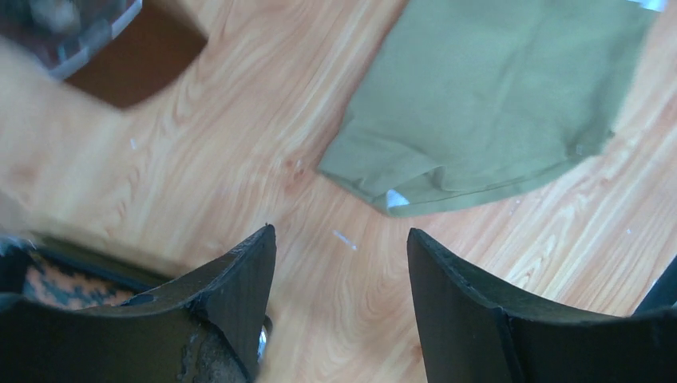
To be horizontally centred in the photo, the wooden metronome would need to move right.
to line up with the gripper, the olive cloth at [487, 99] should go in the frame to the left.
